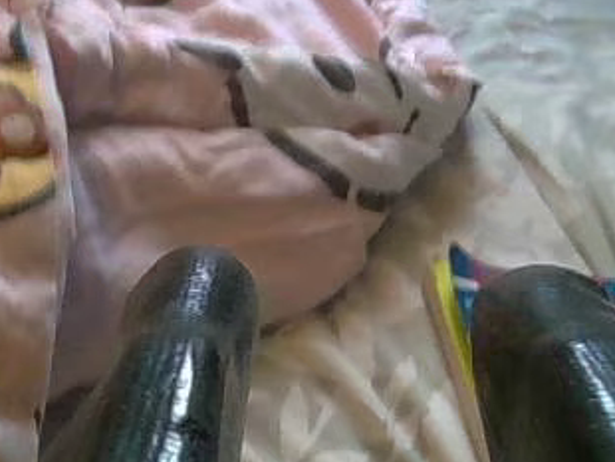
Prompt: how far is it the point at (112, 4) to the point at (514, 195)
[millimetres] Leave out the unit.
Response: 269

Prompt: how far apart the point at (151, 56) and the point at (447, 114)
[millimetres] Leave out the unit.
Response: 181

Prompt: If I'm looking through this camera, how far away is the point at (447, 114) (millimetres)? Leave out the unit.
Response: 430

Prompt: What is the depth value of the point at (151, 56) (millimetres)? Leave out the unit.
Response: 310

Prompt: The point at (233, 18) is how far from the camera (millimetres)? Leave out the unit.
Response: 507

